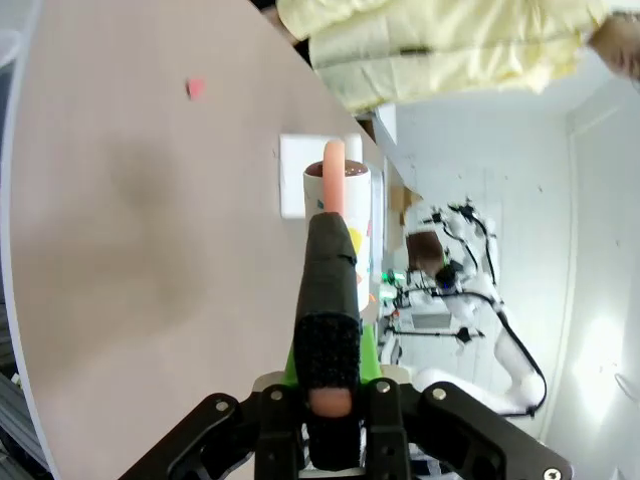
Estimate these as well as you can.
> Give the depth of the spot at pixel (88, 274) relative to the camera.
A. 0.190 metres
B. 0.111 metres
A. 0.190 metres
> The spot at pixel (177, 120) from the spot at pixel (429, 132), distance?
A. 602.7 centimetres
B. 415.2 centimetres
B. 415.2 centimetres
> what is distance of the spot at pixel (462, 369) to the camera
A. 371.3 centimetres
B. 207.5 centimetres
A. 371.3 centimetres
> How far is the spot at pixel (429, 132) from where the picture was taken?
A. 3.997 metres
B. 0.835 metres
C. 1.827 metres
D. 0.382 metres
A. 3.997 metres
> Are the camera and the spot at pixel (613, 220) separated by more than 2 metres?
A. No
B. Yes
B. Yes
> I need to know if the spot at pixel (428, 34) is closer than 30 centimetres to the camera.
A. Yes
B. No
B. No
